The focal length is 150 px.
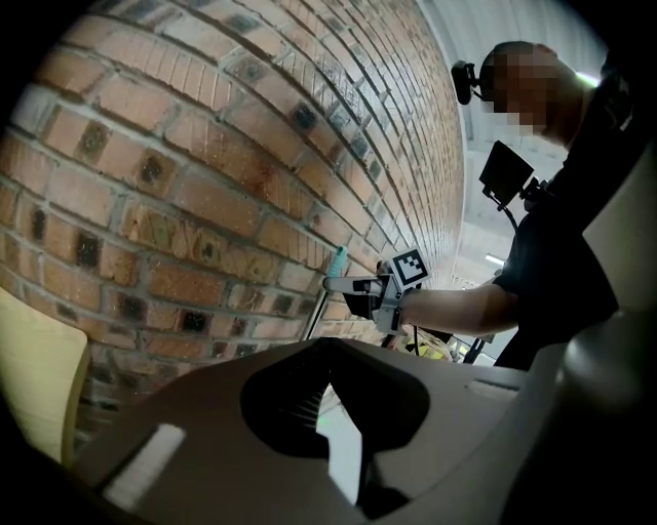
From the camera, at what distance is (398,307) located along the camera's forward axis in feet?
0.84

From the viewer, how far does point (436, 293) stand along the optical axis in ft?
0.83

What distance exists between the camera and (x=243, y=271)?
22.3 centimetres

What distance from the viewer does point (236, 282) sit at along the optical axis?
22.0 centimetres

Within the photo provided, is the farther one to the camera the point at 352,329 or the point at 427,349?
the point at 427,349

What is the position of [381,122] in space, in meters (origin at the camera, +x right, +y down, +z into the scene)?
(0.128, -0.334, 0.287)

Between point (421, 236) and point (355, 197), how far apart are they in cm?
57.7

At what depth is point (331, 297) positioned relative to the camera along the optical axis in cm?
39.3

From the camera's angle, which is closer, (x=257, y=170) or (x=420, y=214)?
(x=257, y=170)

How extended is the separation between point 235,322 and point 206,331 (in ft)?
0.17

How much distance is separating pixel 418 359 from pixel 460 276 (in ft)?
22.18

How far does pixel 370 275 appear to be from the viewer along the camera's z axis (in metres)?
0.49

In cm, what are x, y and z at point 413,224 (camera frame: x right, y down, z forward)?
(35.4, -15.5, 59.0)

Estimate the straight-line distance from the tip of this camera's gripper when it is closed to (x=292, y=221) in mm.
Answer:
194

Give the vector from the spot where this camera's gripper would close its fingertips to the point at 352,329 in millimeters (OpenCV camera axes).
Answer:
(86, 211, 450)

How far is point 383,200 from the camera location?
39.3 cm

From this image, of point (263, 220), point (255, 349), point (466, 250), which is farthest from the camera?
point (466, 250)

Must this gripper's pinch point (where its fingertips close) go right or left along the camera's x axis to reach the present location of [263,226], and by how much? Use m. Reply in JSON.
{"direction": "left", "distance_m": 0.105}

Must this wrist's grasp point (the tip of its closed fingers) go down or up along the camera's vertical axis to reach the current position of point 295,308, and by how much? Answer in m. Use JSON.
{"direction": "down", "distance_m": 0.049}

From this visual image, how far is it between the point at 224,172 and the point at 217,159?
0.064ft

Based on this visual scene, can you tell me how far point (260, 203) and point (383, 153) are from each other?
325 millimetres

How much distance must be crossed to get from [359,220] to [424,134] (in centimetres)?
48.9

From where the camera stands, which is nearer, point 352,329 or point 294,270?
point 294,270

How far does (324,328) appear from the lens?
1.407ft

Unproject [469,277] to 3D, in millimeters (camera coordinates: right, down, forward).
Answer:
(4954, 576, 4302)

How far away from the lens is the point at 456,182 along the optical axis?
1.00 m

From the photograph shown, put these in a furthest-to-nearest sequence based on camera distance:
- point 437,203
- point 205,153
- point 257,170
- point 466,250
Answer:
point 466,250 → point 437,203 → point 257,170 → point 205,153
